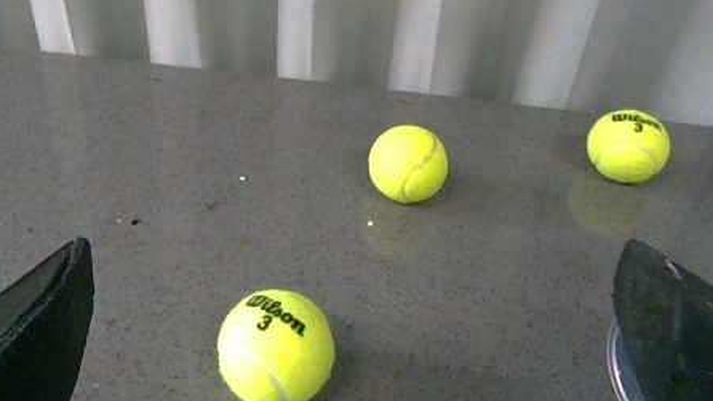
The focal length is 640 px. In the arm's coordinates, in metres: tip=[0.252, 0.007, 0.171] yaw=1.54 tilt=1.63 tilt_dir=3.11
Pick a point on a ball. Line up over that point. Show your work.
Ball: at (275, 342)
Spot straight below the gripper: below the picture
Offset right in the picture ≈ -0.012 m
Offset up in the picture ≈ 0.179 m
Picture right, in the arm's axes = (cos(yaw), sin(yaw)) = (cos(1.54), sin(1.54)) = (0.031, 1.000)
Picture up, in the arm's axes = (-sin(yaw), cos(yaw)) = (-1.000, 0.031)
Move = offset right × picture right + offset up × picture up = -0.012 × (0.031, 1.000) + 0.179 × (-1.000, 0.031) = (-0.179, -0.006) m
New position = tip + move = (0.252, 0.007) + (-0.179, -0.006) = (0.073, 0.001) m
Length of the move = √((-0.179)² + (-0.006)²) = 0.179 m
Lined up already (within 0.02 m)? 0.179 ≥ 0.02, so no
